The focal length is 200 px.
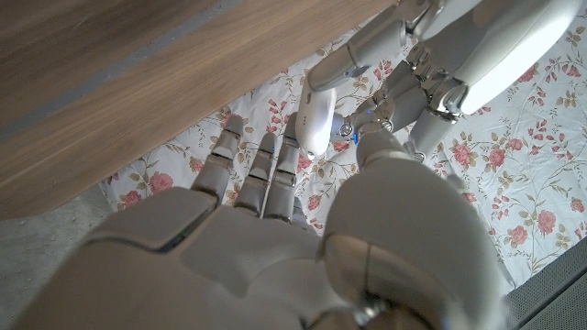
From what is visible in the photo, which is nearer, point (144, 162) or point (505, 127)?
point (144, 162)

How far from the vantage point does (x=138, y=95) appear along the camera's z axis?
0.335m

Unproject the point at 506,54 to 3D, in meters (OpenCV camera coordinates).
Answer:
(0.129, -0.067, 0.126)

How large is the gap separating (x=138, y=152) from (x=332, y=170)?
486 mm

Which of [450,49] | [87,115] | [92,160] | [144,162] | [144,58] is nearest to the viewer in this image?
[450,49]

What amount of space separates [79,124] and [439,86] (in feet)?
1.539

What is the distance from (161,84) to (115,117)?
0.095 meters

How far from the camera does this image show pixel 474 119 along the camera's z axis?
0.593 metres

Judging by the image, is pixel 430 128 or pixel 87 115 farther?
pixel 87 115

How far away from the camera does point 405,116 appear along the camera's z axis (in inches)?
6.54

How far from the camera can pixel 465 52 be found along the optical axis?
5.24 inches

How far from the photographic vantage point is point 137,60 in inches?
11.03

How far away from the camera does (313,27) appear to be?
45.3cm

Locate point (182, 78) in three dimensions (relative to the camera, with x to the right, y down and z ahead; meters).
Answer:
(-0.201, -0.151, 0.357)

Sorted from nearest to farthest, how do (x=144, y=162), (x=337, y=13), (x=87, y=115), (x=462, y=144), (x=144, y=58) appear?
(x=144, y=58)
(x=87, y=115)
(x=337, y=13)
(x=144, y=162)
(x=462, y=144)

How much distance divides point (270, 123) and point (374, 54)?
46.6cm

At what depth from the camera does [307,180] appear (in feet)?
1.894

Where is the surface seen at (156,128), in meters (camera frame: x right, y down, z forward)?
(-0.306, -0.086, 0.442)

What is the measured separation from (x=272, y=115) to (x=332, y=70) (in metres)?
0.454

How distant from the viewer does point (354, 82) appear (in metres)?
0.578

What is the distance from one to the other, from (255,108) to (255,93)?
3.7 cm

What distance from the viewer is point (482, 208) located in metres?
0.593

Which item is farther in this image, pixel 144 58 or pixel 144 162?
pixel 144 162
